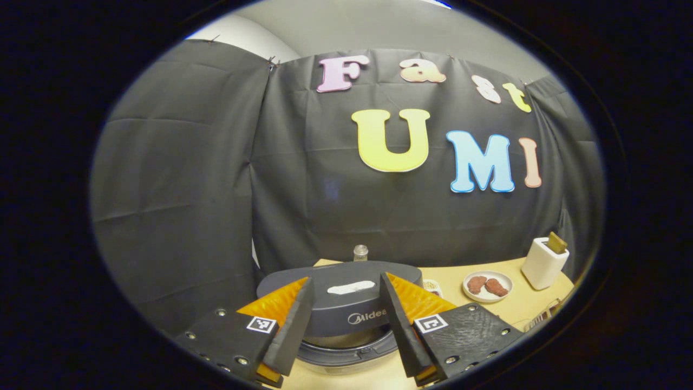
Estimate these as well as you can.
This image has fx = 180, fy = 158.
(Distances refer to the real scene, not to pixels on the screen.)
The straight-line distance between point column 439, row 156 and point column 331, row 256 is 72.1 centimeters.
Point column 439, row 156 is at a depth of 66.6 centimeters.
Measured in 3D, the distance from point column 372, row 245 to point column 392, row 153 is 47.0 centimeters.
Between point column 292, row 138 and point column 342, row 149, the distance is 27.4 centimeters.
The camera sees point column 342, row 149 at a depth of 74.9 centimeters.
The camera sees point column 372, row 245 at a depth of 74.1 centimeters.
